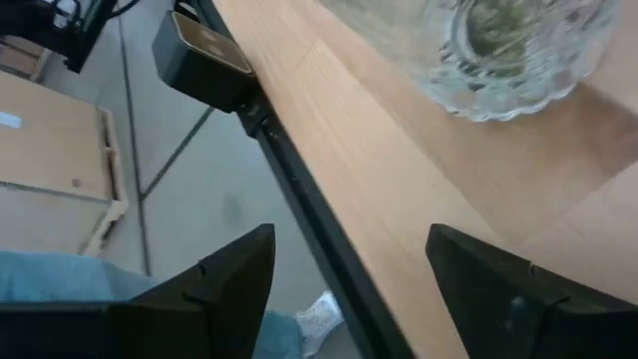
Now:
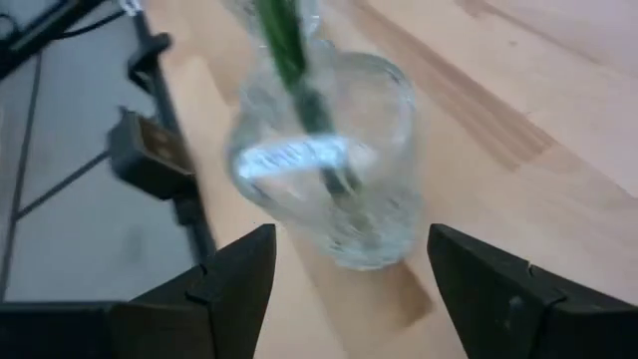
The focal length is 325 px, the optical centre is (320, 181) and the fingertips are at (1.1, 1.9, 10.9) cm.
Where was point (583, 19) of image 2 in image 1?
out of view
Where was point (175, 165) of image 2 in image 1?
[229, 62]
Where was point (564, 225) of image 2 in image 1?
out of view
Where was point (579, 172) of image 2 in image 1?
out of view
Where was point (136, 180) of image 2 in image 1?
[188, 90]
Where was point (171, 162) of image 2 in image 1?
[225, 59]
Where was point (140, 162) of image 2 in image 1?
[185, 57]
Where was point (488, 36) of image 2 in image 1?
out of view
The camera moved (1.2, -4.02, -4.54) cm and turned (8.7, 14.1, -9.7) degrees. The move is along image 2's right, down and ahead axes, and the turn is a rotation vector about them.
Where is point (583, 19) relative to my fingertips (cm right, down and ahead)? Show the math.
Same point in image 1: out of view, so can't triangulate
Estimated depth ≈ 18.4 cm
Right of the camera ≈ 15.0 cm
Down from the camera ≈ -9.3 cm
Offset = (right, down, depth) - fingertips = (15.0, -9.3, 18.4) - (1.1, 1.9, 10.9) = (13.9, -11.2, 7.5) cm
Between the fingers? no
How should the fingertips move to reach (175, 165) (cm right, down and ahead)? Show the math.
Same point in image 1: (229, 62)
Lens distortion: small
Without the rotation = (229, 62) rotated by (-8.7, -14.1, 9.7) degrees = (161, 86)
Shift in y = 86 - 165 = -79 px
Pixels from centre = 86 - 181 = -95 px
Depth = (focal length · move down - pixels from centre · move ahead) / shift = (325 · (-4.02) - (-95) · (-4.54)) / (-79) = (-1306.5 - 431.3) / (-79) = -1737.8 / (-79) = 22.0 cm
Right of the camera = (x - centre x) · depth / focal length = (175 - 320) · 22.0 / 325 = -9.8 cm
Down from the camera = (y - centre y) · depth / focal length = (165 - 181) · 22.0 / 325 = -1.1 cm
Offset = (right, down, depth) - fingertips = (-9.8, -1.1, 22.0) - (1.1, 1.9, 10.9) = (-10.9, -3.0, 11.1) cm
Between the fingers? no
